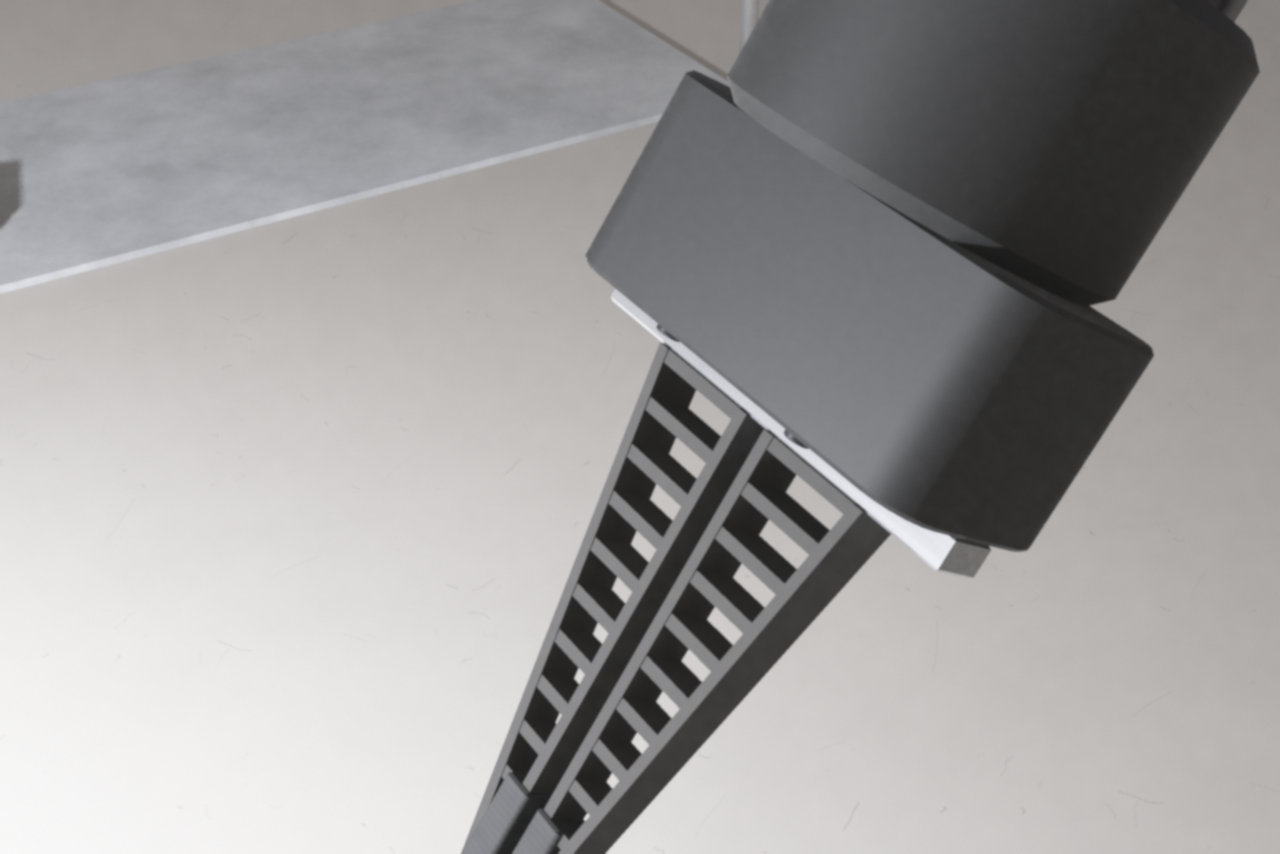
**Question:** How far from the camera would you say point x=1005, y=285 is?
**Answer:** approx. 250 mm

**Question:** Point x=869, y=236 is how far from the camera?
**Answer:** approx. 266 mm

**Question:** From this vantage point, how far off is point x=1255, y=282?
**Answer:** approx. 1172 mm

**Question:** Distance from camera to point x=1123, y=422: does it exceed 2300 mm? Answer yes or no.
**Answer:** no

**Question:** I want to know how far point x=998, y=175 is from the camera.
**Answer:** approx. 252 mm

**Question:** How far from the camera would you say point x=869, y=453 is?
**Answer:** approx. 259 mm

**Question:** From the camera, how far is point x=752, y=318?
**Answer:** approx. 279 mm

